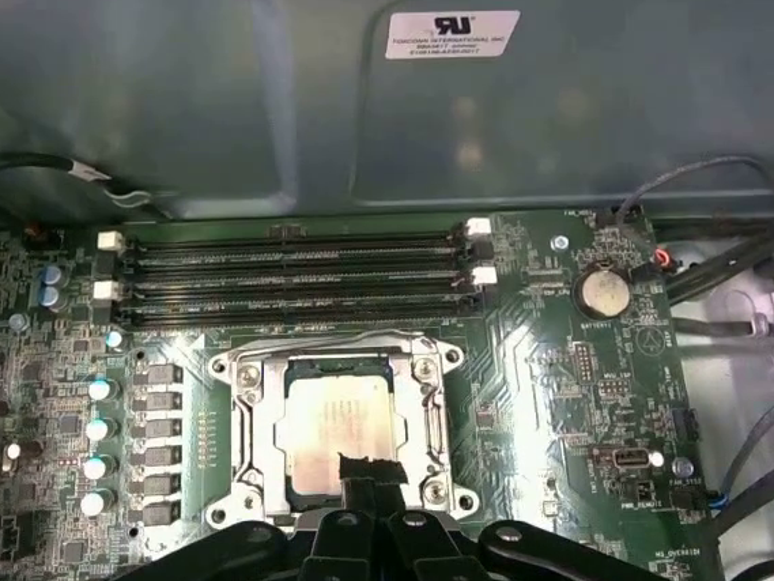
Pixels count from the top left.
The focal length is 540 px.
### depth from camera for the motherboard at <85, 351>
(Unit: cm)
~21.9 cm.

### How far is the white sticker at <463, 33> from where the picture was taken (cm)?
~13.1 cm.

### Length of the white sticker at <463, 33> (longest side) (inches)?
~1.2 in.

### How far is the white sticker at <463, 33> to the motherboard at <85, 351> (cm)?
~18.4 cm.

